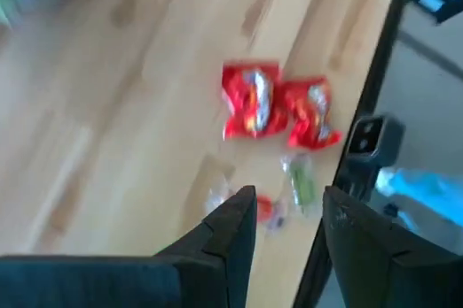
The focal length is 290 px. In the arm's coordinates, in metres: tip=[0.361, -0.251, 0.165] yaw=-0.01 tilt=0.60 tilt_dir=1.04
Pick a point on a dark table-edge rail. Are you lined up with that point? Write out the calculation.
Dark table-edge rail: at (369, 88)
Going straight down, the gripper lands at: (219, 200)
Offset right in the image ≈ 0.168 m
Offset up in the image ≈ 0.127 m
Image right, in the arm's axes = (cos(yaw), sin(yaw)) = (cos(-0.01), sin(-0.01)) = (1.000, -0.010)
Image up, in the arm's axes = (-sin(yaw), cos(yaw)) = (0.010, 1.000)
Move = offset right × image right + offset up × image up = 0.168 × (1.000, -0.010) + 0.127 × (0.010, 1.000) = (0.169, 0.125) m
Target = tip + move = (0.361, -0.251) + (0.169, 0.125) = (0.530, -0.126) m
Distance to move = √(0.169² + 0.125²) = 0.210 m
Lined up (within 0.02 m)? 0.210 ≥ 0.02, so no
